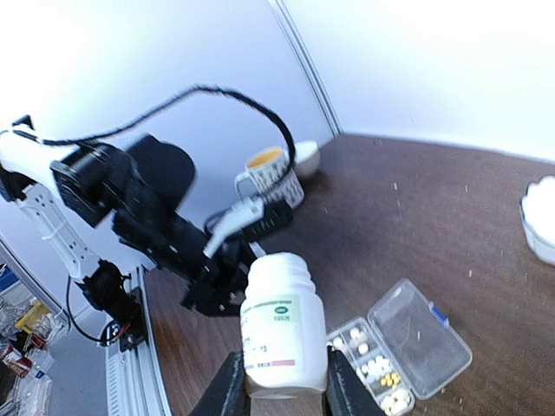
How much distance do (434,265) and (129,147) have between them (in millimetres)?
393

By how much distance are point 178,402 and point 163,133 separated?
61.2 cm

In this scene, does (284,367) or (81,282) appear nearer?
(284,367)

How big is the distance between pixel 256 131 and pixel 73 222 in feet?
1.854

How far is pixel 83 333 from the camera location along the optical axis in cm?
57.9

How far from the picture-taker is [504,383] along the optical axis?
7.58 inches

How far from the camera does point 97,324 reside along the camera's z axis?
595 mm

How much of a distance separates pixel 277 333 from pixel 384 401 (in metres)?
0.253

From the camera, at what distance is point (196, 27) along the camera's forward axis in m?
0.665

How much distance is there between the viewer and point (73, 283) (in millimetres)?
649

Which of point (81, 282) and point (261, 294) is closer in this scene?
point (261, 294)

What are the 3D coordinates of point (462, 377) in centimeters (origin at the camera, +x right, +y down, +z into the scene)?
(18.3, 17.4, 22.4)

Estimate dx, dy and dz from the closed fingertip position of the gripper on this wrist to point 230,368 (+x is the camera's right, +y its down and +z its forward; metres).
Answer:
(-0.017, -0.006, -0.014)

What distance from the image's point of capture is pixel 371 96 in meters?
0.727

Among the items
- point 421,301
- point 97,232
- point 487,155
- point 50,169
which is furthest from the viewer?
point 97,232

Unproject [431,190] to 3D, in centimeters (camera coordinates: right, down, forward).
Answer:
(28.1, -2.9, 50.3)

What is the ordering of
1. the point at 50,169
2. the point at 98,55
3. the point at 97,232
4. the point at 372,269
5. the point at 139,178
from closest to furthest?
the point at 139,178, the point at 50,169, the point at 372,269, the point at 98,55, the point at 97,232

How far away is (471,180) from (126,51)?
2.704 ft

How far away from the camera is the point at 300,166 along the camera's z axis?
66.7cm

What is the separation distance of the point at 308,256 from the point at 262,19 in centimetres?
68.9

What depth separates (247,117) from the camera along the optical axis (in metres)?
0.798

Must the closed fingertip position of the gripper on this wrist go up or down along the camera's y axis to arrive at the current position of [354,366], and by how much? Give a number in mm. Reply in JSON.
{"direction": "down", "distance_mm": 130}

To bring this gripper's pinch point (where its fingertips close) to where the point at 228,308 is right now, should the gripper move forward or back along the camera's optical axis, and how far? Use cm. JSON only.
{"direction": "forward", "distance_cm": 21.2}

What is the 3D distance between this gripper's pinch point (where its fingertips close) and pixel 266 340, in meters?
0.021

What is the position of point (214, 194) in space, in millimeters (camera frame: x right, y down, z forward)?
(-185, -31, 801)

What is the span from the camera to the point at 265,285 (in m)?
0.094
